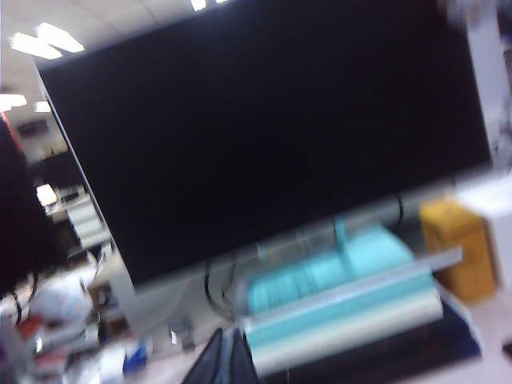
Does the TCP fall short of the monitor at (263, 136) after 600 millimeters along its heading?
no
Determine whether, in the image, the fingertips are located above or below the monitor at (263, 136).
below
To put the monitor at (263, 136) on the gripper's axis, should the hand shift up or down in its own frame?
down
